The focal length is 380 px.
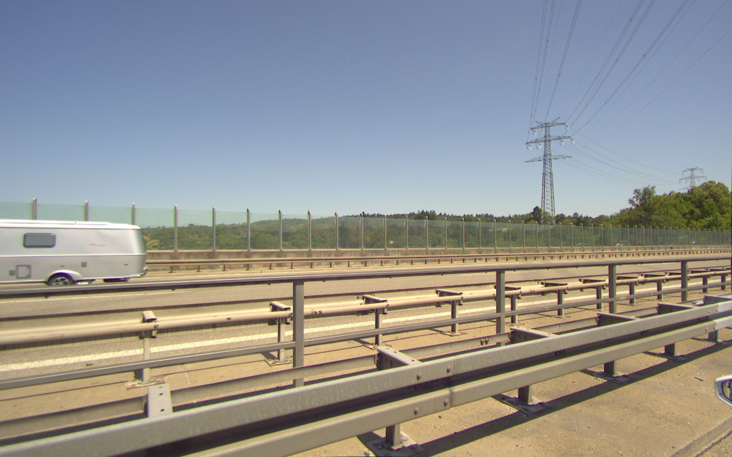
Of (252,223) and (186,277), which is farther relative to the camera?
(252,223)

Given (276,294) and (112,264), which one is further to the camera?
(112,264)

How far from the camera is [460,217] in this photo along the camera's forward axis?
32.6m

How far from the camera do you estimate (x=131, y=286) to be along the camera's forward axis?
41.7 feet

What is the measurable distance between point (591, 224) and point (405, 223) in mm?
26171

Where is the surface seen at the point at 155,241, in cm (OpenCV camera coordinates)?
(-739, 34, 1298)

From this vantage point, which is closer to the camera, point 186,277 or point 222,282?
point 222,282

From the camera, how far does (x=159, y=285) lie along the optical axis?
13.1 meters

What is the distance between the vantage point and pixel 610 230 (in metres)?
44.7

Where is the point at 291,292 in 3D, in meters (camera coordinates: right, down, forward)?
(-2.33, 1.78, 11.28)

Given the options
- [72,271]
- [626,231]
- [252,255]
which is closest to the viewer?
[72,271]

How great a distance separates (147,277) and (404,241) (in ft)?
63.2

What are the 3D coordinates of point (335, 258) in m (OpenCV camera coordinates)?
(-2.21, 1.76, 25.09)

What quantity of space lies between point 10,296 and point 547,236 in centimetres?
3985

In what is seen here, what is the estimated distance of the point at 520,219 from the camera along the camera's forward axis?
36.7 metres

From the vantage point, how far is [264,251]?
23.4 meters

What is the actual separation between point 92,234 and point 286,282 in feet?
20.9

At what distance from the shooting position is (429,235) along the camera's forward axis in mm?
30498

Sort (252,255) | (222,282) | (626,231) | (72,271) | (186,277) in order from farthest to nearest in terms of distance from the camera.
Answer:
1. (626,231)
2. (252,255)
3. (186,277)
4. (222,282)
5. (72,271)

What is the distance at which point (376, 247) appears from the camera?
2771cm

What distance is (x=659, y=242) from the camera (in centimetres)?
5153

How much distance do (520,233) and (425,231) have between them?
1195 cm

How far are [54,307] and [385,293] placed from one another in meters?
7.96
